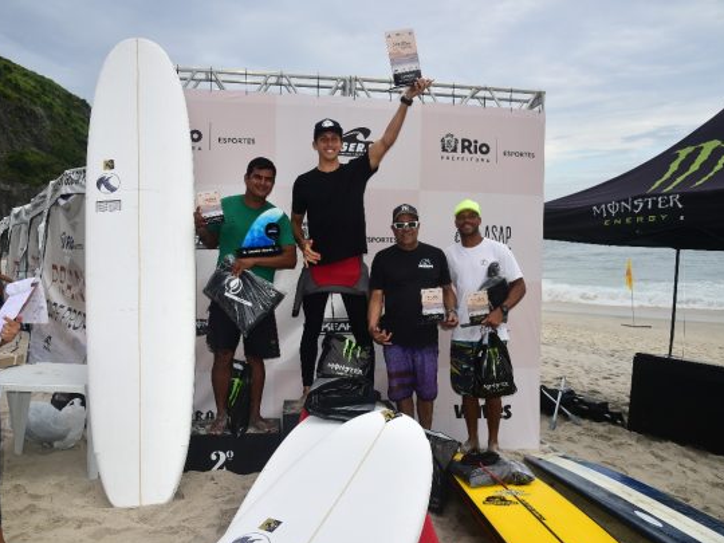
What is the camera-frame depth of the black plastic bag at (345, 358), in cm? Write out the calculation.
Opposite edges: (317, 361), (374, 361)
Physical size across the line of sight ≈ 32.8 cm
Apparent size = 374 − 317 = 57 px
Focal length ≈ 510 px
Depth = focal length × physical size ÷ apparent size = 510 × 32.8 ÷ 57 = 293.5 cm
